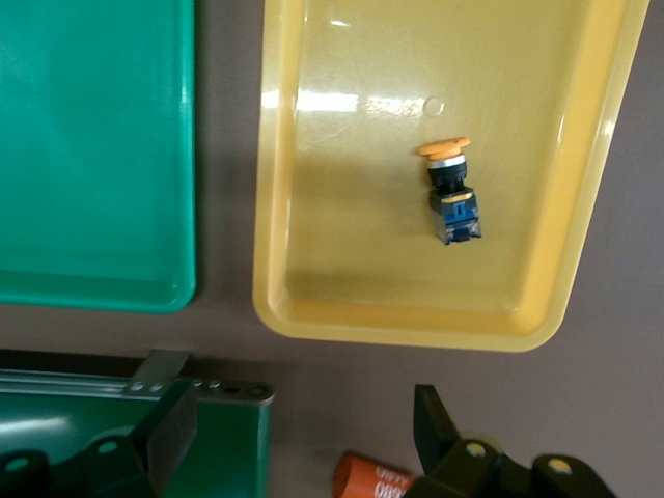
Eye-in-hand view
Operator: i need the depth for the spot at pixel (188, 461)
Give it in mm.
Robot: 323 millimetres
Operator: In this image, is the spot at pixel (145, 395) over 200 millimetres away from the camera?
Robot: yes
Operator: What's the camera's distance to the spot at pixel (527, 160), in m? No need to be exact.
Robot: 0.33 metres
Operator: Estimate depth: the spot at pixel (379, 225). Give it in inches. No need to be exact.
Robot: 14 inches
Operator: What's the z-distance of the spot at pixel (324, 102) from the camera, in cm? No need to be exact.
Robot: 31 centimetres
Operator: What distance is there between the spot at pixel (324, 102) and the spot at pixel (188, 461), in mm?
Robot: 308 millimetres
